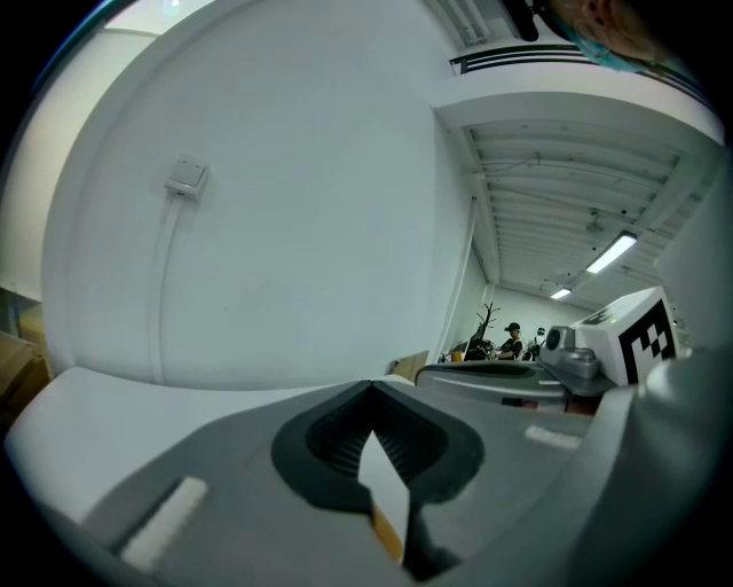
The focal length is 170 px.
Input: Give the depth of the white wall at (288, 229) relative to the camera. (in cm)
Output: Approx. 43.6 centimetres
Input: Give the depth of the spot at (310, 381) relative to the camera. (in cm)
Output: Approx. 60.6 centimetres
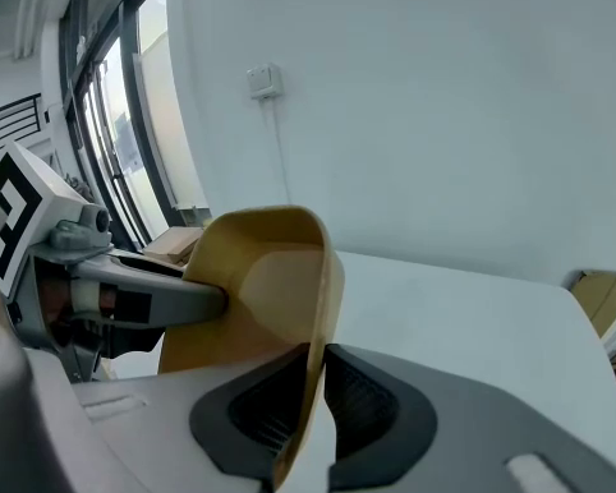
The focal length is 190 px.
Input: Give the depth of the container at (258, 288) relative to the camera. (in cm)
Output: Approx. 15.5 centimetres
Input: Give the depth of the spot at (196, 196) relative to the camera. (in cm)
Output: Approx. 124.3 centimetres
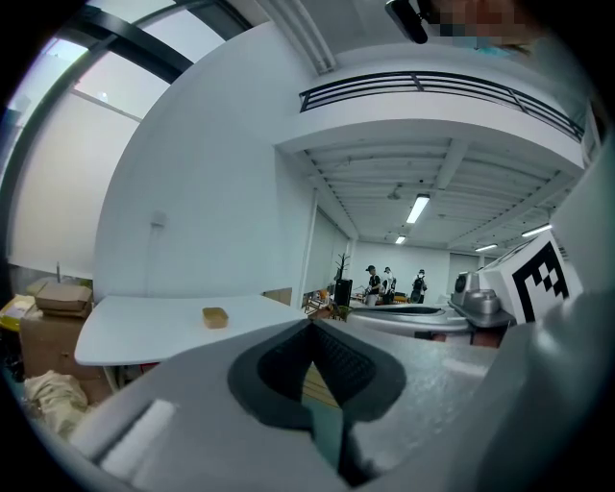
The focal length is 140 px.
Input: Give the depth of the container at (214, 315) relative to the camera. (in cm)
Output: Approx. 65.0 centimetres
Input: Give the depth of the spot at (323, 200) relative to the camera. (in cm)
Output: Approx. 264.2 centimetres
